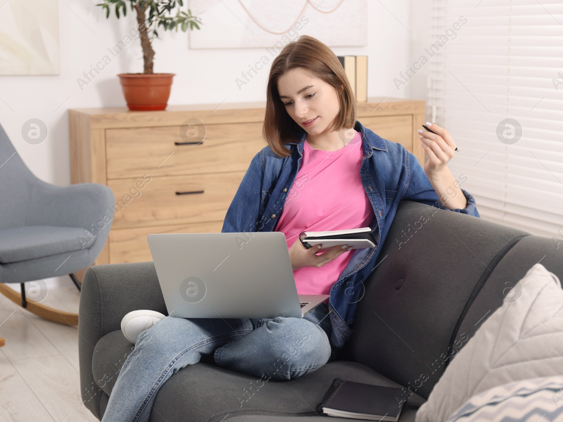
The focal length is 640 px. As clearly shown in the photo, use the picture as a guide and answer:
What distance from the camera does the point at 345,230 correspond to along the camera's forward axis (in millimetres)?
1468

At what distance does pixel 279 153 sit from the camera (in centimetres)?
183

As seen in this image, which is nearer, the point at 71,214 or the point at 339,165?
the point at 339,165

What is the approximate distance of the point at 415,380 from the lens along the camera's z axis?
4.91ft

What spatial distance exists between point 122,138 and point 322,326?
1812 millimetres

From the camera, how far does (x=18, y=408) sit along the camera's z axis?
221cm

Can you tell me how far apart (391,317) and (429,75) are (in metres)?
2.68

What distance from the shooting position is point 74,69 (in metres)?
3.43

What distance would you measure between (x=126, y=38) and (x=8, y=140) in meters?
0.86

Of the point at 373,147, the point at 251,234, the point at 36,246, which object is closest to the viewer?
the point at 251,234

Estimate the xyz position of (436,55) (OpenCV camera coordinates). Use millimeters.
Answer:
(942, -947, 3915)

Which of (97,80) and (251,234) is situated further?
(97,80)

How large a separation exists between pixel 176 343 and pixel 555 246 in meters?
0.89

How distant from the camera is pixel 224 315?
1.60 m

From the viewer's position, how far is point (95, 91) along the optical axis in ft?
11.5

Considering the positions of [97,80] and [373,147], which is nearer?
[373,147]

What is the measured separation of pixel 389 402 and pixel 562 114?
2.09 m

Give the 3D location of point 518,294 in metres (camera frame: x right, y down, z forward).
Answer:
(0.46, 0.16, 1.25)

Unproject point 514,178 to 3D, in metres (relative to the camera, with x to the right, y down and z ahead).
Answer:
(1.18, -0.16, 3.25)

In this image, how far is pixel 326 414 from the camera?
136cm

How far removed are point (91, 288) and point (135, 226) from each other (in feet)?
4.77

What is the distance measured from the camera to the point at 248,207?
1.83m

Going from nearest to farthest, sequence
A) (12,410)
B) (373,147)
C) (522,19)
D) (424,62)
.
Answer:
(373,147) < (12,410) < (522,19) < (424,62)
